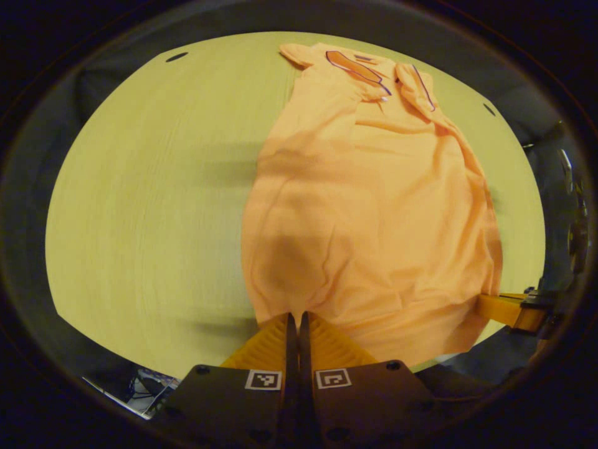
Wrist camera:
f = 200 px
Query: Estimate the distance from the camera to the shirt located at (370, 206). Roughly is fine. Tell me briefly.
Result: That's 17 cm.
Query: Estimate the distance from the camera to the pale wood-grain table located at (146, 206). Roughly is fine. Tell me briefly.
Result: That's 16 cm.
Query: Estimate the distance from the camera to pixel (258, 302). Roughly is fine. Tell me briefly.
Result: That's 14 cm.
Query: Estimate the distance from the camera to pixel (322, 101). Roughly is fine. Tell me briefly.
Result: That's 19 cm.
